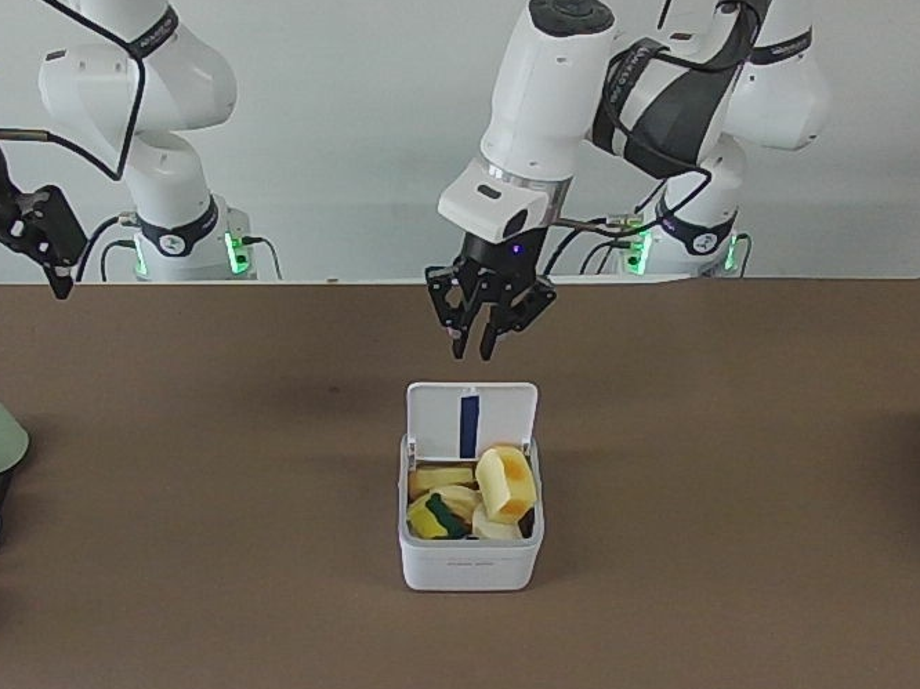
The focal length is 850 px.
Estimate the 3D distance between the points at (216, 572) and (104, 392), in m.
0.320
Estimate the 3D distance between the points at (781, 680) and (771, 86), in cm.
73.7
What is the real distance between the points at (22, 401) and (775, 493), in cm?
96.3
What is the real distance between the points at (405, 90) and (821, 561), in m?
1.209
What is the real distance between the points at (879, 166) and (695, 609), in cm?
140.6
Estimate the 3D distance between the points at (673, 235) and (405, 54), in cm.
67.2
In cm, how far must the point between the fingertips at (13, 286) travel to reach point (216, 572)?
38.8
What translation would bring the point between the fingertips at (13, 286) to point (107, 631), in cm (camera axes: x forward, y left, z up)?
20.6, 0.3, -33.6
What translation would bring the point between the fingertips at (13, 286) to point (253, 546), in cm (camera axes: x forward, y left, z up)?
27.5, -14.0, -25.1
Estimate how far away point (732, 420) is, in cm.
110.2
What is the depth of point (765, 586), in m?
0.965
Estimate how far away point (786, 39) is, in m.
1.055
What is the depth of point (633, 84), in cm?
71.7
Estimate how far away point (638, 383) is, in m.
1.145
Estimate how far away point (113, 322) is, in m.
1.189
